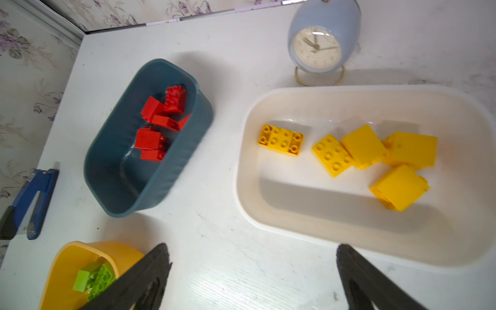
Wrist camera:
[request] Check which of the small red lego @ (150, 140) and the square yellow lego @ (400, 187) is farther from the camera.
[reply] the small red lego
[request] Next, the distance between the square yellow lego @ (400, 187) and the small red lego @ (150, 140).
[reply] about 38 centimeters
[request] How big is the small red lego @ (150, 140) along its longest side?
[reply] about 6 centimeters
